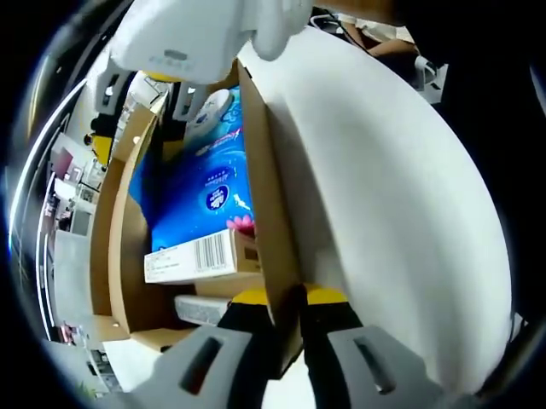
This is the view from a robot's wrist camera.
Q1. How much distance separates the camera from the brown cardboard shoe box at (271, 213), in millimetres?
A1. It's about 122 mm away.

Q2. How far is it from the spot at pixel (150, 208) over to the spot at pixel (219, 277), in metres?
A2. It comes to 0.123 m.

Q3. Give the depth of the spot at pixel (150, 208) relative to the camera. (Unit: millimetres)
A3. Approximately 158 mm.

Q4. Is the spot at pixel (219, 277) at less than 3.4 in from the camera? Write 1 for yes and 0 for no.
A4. 0

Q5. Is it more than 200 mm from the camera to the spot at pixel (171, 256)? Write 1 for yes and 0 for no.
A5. 0

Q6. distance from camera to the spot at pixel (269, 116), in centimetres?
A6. About 22.8 cm.

